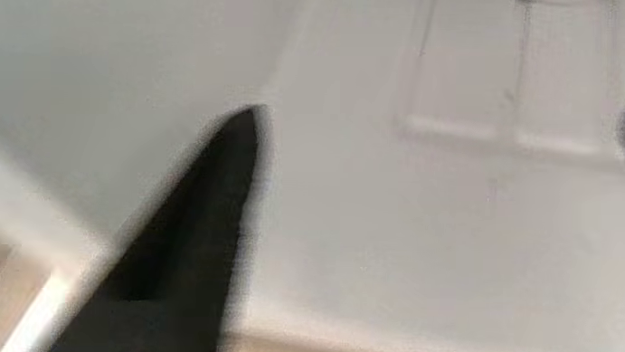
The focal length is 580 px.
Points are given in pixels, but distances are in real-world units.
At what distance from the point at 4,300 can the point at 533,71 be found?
0.204m

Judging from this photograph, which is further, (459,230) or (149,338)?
(459,230)

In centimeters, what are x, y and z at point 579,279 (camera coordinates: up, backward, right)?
(-2.7, -14.7, 7.0)

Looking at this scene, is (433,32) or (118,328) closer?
(118,328)

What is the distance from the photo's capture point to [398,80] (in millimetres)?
184

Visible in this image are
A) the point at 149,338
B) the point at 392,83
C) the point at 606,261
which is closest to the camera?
the point at 149,338

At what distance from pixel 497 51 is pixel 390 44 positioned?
0.035 m

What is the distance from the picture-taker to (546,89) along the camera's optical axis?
0.568 ft

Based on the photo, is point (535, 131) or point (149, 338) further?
point (535, 131)

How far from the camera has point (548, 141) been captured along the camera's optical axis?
16.5 cm

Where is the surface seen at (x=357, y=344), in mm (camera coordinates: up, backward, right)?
(-45, -159, 12)

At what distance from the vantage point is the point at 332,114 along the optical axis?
0.184 metres

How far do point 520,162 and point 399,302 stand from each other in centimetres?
5.3

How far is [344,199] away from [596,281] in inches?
2.83

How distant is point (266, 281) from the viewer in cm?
16.4

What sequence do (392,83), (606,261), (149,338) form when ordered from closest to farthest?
(149,338)
(606,261)
(392,83)

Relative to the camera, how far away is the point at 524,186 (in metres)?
0.161

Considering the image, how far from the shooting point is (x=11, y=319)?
23.0cm

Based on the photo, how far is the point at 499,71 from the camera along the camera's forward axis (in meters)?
0.179

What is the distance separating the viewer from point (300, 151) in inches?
7.07

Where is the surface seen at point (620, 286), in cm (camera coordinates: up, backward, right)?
(-2.9, -14.4, 8.0)

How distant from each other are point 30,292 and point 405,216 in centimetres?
14.9

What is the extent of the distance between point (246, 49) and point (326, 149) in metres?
0.039
